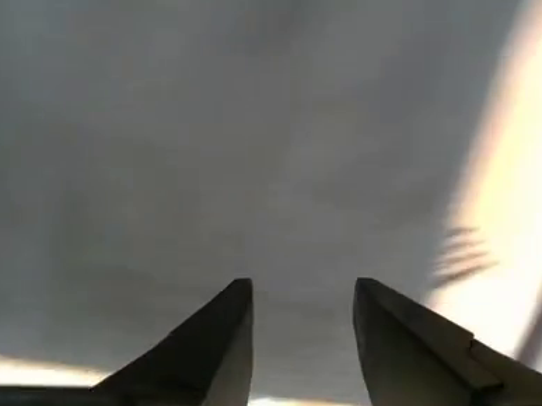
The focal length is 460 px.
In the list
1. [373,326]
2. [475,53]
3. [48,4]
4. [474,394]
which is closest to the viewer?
[474,394]

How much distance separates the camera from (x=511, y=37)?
0.17 meters

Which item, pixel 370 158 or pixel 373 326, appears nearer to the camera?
pixel 373 326

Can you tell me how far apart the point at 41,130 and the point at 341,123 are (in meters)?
0.10

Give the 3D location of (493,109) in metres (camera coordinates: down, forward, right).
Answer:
(-0.035, 0.176, 0.084)

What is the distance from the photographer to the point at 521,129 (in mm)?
182

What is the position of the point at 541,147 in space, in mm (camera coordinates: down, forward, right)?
(-22, 186, 108)

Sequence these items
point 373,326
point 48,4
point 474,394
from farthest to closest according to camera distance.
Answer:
point 48,4
point 373,326
point 474,394

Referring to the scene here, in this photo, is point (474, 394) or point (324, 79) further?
point (324, 79)

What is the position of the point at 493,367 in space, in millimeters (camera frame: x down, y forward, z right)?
(23, 64, 31)

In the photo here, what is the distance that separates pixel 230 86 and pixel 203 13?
23mm

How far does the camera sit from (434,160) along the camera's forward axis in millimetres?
176

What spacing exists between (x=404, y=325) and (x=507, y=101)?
0.437 feet

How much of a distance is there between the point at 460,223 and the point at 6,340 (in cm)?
17.8

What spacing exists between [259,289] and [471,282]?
9.3 centimetres

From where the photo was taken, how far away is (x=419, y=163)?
17.5 cm

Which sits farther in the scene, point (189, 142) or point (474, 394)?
point (189, 142)

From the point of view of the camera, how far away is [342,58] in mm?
156

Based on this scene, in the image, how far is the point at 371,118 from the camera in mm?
165

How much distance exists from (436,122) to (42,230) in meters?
0.14

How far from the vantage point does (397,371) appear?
7.8 cm

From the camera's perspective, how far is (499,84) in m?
0.17

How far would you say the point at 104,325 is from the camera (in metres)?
0.16
